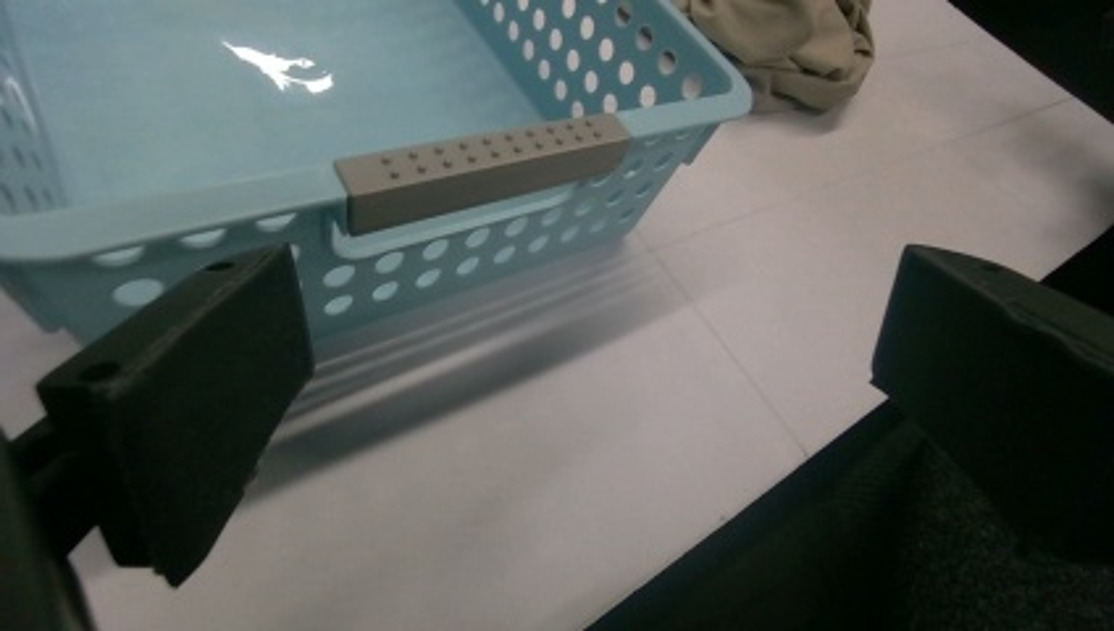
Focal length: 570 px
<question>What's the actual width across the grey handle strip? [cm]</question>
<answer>1.6 centimetres</answer>
